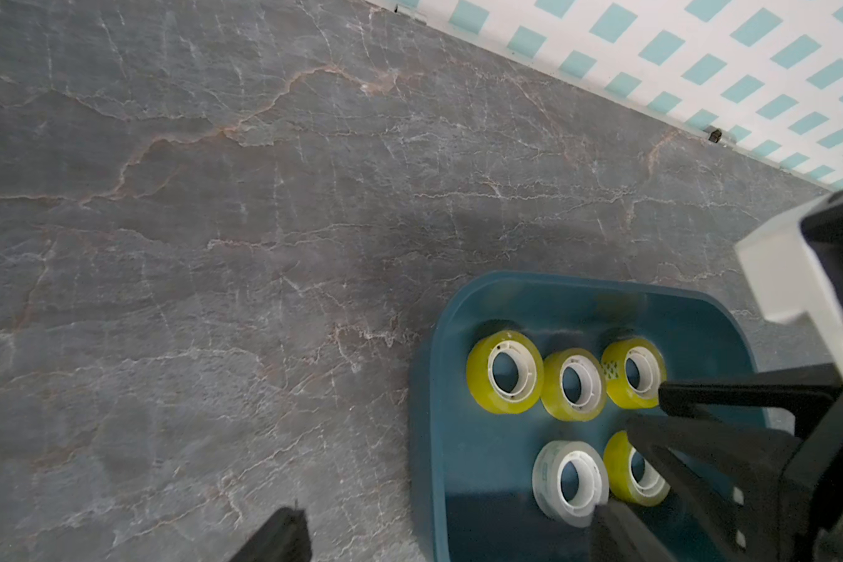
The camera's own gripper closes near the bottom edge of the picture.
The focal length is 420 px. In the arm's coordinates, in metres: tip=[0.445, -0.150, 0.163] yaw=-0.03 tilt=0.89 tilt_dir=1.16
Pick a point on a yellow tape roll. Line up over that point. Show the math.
Yellow tape roll: pixel (636, 349)
Where the gripper would land: (327, 486)
Gap right in the image ~ 0.222 m
Gap up in the image ~ 0.084 m
Image right, in the arm's axes = (cos(yaw), sin(yaw)) = (cos(-0.03), sin(-0.03)) = (1.000, -0.030)
Image up, in the arm's axes = (-sin(yaw), cos(yaw)) = (0.030, 1.000)
Move = gap right * image right + gap up * image up = 0.222 * (1.000, -0.030) + 0.084 * (0.030, 1.000) = (0.225, 0.077) m
New position = tip + move = (0.445, -0.150) + (0.225, 0.077) = (0.670, -0.073) m
Distance to move = sqrt(0.225**2 + 0.077**2) = 0.238 m
Lined up already (within 0.02 m)? 0.238 >= 0.02, so no
